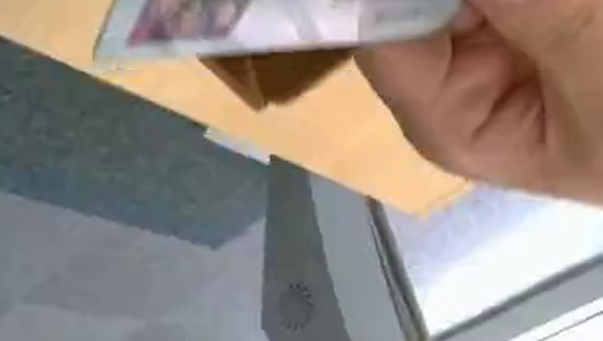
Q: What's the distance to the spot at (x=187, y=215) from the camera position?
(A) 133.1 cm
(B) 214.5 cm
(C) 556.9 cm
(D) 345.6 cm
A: B
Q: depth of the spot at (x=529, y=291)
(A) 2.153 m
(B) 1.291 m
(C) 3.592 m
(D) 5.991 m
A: C
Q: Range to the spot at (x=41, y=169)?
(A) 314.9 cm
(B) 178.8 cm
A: B
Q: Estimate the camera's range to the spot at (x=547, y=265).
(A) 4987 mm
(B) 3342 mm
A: B
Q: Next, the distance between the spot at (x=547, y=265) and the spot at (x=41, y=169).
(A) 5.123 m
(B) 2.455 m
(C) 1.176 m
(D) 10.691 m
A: B
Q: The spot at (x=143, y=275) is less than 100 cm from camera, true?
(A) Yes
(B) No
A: B
